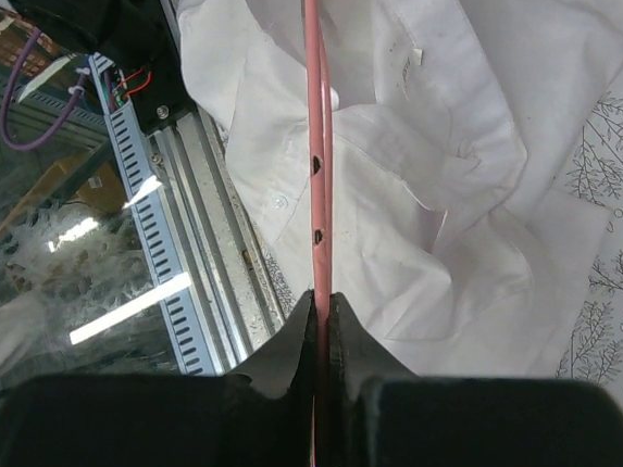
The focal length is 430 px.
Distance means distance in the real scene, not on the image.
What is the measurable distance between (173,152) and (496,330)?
1.207 ft

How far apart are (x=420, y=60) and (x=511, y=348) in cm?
19.6

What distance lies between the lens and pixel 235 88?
354 mm

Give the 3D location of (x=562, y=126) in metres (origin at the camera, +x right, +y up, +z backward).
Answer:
(0.182, 0.078, -0.302)

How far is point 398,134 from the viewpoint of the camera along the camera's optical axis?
0.280m

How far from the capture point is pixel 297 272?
33.3cm

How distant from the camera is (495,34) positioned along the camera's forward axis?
0.322m

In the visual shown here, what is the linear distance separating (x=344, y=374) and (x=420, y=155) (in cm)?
23.4

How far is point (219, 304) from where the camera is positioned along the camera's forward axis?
1.402 ft

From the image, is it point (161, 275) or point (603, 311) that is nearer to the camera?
point (603, 311)

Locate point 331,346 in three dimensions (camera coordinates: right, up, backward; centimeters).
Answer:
(0.4, -2.5, -9.3)

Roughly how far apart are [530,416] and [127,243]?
501 mm

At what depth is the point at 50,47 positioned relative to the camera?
55.8 cm

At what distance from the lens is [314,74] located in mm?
130

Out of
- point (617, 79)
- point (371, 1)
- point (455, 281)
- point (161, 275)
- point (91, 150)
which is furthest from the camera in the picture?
point (91, 150)

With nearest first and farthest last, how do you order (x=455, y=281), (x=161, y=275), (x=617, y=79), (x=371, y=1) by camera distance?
(x=371, y=1) < (x=455, y=281) < (x=617, y=79) < (x=161, y=275)

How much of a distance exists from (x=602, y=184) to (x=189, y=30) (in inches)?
13.59

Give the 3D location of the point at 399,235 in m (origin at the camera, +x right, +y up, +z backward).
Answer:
(0.057, -0.001, -0.273)

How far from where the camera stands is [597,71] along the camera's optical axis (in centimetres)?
30.0

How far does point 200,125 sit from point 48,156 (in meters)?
0.230

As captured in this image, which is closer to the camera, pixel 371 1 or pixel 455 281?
pixel 371 1

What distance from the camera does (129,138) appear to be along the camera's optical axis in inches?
19.42
